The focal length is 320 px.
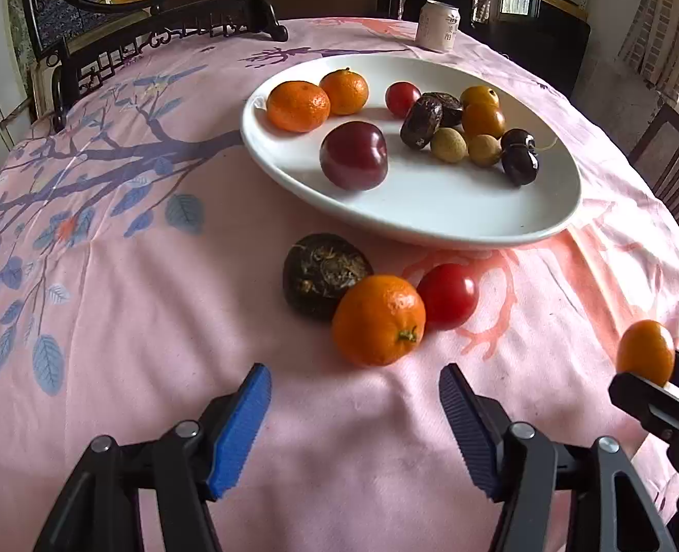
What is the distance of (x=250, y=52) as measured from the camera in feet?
1.163

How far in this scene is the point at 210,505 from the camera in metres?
0.096

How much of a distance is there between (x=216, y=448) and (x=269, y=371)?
6.3cm

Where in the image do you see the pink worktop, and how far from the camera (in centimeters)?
[97,371], 12.2 centimeters

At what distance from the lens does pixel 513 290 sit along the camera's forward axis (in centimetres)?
16.0

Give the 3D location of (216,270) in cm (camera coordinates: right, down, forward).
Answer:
(-6.5, -0.3, 15.8)

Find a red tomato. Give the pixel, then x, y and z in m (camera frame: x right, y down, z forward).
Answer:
[449, 295], at (0.048, 0.008, 0.132)

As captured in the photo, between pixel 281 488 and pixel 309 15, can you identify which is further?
pixel 309 15

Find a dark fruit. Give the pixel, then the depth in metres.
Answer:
[323,281], 0.134 metres

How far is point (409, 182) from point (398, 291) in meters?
0.103

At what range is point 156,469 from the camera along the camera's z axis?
0.056m

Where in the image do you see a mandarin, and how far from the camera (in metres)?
[378, 320], 0.113 metres

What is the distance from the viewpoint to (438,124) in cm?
19.3

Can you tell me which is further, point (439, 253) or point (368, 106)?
point (368, 106)

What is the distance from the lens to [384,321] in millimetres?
113

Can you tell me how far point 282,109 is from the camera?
19.5 centimetres

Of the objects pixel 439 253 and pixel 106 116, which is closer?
pixel 439 253

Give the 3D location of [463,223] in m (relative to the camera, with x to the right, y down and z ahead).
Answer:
(0.073, -0.032, 0.176)

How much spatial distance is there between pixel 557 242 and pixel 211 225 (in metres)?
0.227

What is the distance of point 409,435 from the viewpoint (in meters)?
0.117

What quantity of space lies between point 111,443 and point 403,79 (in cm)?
34.5
